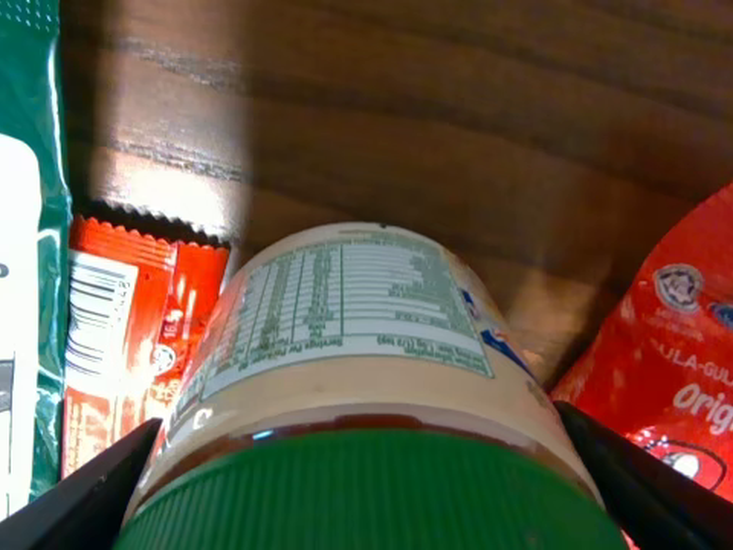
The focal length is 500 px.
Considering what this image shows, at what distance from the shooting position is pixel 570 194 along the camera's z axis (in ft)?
0.353

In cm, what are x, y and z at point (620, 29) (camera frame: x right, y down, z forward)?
(4.8, -4.6, 9.4)

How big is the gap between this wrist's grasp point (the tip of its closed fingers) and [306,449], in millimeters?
41

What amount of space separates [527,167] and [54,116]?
91 millimetres

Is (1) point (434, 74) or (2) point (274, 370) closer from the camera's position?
(2) point (274, 370)

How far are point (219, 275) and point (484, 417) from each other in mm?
69

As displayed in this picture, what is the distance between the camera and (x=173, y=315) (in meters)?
0.109

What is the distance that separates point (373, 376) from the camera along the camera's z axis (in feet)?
0.213

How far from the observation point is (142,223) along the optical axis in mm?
106

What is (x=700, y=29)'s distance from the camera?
0.310 ft

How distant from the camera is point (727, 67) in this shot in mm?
98

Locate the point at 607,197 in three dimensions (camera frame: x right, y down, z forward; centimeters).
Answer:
(5.2, -1.7, 10.8)

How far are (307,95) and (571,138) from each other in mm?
54

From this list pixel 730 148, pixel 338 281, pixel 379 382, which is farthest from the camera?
pixel 730 148

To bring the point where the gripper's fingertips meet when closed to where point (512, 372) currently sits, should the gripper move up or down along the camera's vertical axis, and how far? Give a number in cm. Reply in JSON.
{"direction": "up", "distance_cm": 2.0}

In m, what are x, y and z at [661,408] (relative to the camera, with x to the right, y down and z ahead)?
(0.055, 0.025, 0.095)

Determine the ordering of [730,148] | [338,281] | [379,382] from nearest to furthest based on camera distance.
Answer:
[379,382] < [338,281] < [730,148]

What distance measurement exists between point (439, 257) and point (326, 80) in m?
0.041

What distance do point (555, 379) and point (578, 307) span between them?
0.021 metres

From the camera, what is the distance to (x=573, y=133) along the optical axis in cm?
10.2

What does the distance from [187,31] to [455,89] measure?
52 millimetres

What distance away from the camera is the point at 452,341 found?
75 millimetres

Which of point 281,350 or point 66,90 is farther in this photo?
point 66,90

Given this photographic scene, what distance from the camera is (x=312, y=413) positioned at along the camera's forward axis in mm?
61

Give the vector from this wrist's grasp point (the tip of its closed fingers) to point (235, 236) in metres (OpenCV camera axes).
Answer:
(-0.025, -0.043, 0.013)

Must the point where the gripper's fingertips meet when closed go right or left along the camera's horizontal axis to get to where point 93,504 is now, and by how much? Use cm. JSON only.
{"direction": "left", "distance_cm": 3.4}
